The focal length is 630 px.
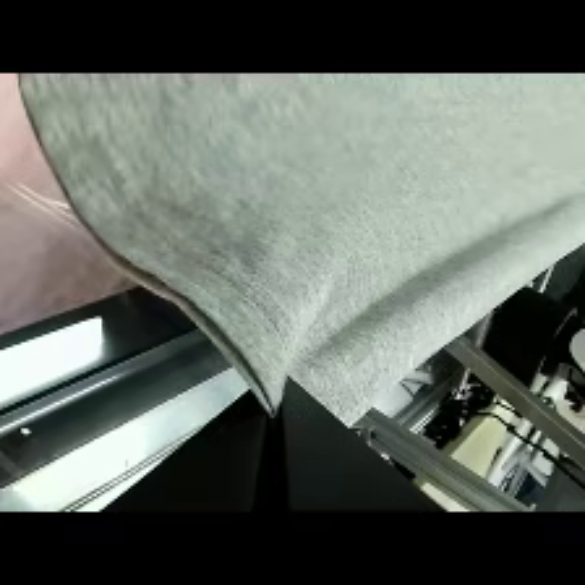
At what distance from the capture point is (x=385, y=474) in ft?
0.362

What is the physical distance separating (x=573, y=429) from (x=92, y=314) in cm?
43.8

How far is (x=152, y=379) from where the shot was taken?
0.373m

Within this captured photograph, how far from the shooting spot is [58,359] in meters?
0.317

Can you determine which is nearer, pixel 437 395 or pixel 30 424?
pixel 30 424

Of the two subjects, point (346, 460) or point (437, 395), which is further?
point (437, 395)

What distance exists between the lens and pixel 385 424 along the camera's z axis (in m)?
0.556

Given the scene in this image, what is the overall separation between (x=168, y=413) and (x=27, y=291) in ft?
0.470

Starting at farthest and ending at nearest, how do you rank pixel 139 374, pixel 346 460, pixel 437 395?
1. pixel 437 395
2. pixel 139 374
3. pixel 346 460

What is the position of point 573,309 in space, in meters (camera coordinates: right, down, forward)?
(0.360, 0.008, 0.750)

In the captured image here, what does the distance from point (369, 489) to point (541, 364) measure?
703 millimetres

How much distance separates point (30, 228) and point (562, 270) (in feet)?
3.340

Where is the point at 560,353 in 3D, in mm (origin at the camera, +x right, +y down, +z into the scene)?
(338, 60, 736)

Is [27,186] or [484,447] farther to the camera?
[484,447]

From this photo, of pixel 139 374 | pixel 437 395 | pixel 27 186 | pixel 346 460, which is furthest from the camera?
pixel 437 395

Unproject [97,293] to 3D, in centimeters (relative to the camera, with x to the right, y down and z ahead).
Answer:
(-8.8, -0.4, 31.6)

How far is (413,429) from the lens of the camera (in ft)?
2.399

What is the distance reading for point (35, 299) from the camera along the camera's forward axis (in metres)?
0.289

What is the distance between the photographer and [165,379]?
38.2cm

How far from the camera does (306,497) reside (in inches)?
4.21

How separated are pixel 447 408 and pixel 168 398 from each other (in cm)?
50.1

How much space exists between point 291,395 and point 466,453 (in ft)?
2.659

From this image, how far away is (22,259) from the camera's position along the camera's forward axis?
274mm
